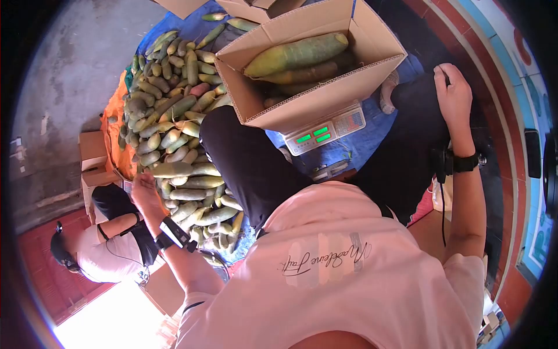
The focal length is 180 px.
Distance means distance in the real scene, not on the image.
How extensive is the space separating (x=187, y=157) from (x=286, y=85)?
549mm

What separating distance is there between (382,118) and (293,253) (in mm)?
682

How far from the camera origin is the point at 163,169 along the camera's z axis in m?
0.452

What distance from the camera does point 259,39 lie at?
1.029ft

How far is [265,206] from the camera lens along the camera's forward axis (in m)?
0.425

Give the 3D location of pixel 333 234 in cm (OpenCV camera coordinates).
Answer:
(6.7, 8.3, 22.7)

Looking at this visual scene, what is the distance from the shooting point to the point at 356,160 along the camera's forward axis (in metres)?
0.704

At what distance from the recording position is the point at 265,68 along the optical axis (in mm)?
369

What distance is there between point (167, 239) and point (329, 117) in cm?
62.5

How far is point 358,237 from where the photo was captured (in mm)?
208

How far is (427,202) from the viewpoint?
2.231ft

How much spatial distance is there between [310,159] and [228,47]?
1.789 ft

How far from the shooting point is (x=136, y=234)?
0.712m

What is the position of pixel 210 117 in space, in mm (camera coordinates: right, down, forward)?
(-184, -141, 405)

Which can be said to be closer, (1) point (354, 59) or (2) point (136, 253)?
(1) point (354, 59)

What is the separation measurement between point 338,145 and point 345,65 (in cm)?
33.6

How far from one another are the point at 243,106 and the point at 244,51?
0.492 feet

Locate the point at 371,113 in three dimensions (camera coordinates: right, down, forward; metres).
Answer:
(0.370, -0.256, 0.663)

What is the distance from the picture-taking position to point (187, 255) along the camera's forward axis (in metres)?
0.315
